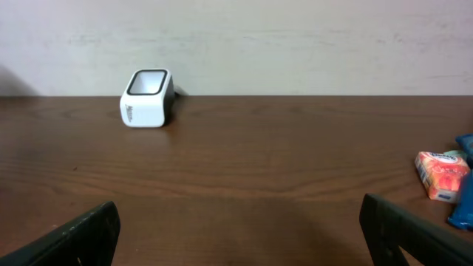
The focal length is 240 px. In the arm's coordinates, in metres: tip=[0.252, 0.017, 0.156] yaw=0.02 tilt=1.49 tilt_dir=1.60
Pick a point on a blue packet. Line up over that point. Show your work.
Blue packet: pixel (460, 219)
Where the gripper would land: below the picture
Gap right in the picture ≈ 0.244 m
Gap up in the picture ≈ 0.119 m
Picture right, in the arm's axes = (cos(yaw), sin(yaw)) = (cos(0.02), sin(0.02)) = (1.000, 0.020)
Picture up, in the arm's axes = (-sin(yaw), cos(yaw)) = (-0.020, 1.000)
Move = gap right × picture right + gap up × picture up = 0.244 × (1.000, 0.020) + 0.119 × (-0.020, 1.000) = (0.242, 0.124) m
Goal = tip + move = (0.252, 0.017) + (0.242, 0.124) = (0.494, 0.141) m
Distance to move = √(0.242² + 0.124²) = 0.272 m
Lined up to begin with (within 0.02 m)? 0.272 ≥ 0.02, so no
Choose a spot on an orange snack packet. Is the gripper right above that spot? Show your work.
Orange snack packet: pixel (442, 168)
Where the gripper would land: below the picture
Gap right in the picture ≈ 0.264 m
Gap up in the picture ≈ 0.182 m
Picture right, in the arm's axes = (cos(yaw), sin(yaw)) = (cos(0.02), sin(0.02)) = (1.000, 0.020)
Picture up, in the arm's axes = (-sin(yaw), cos(yaw)) = (-0.020, 1.000)
Move = gap right × picture right + gap up × picture up = 0.264 × (1.000, 0.020) + 0.182 × (-0.020, 1.000) = (0.260, 0.187) m
Goal = tip + move = (0.252, 0.017) + (0.260, 0.187) = (0.512, 0.204) m
Distance to move = √(0.260² + 0.187²) = 0.320 m
Lined up (within 0.02 m)? 0.320 ≥ 0.02, so no
